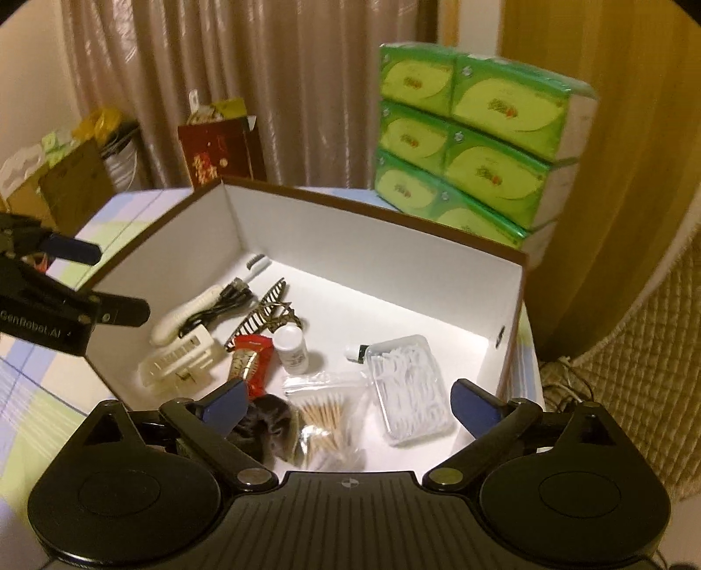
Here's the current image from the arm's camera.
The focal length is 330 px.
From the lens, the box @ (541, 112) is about 22.0 cm away.
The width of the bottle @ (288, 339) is 2.5 cm.
